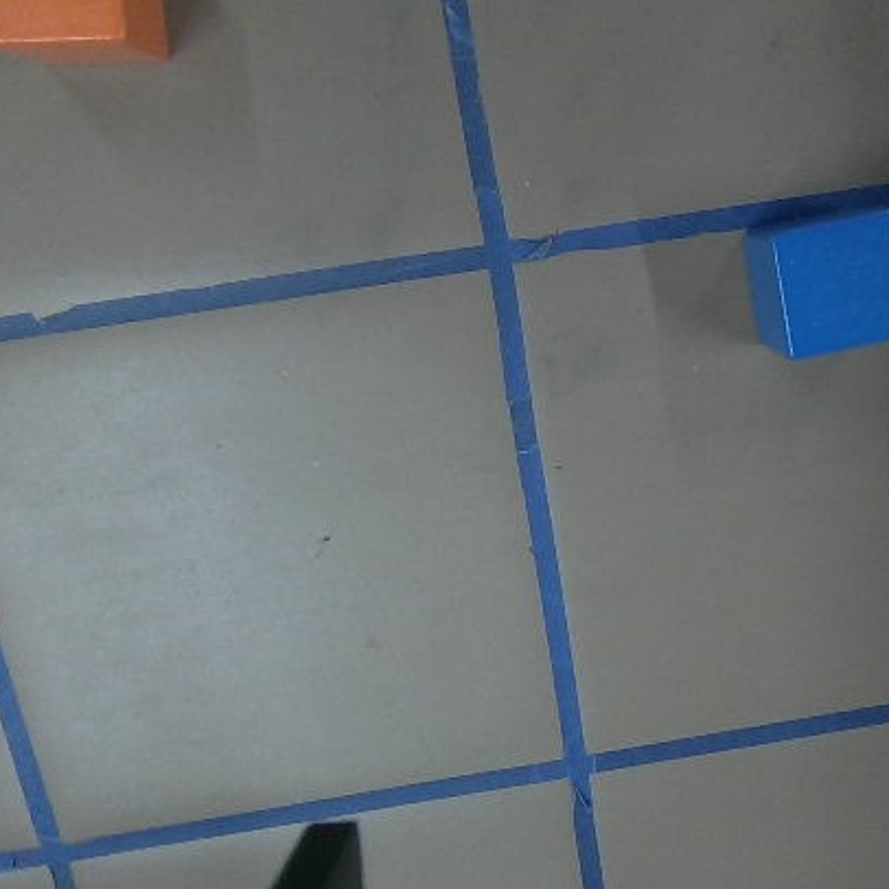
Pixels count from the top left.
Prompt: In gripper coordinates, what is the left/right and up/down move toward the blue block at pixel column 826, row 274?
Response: Right 77 mm, then up 111 mm.

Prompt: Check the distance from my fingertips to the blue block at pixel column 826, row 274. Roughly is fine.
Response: 269 mm.

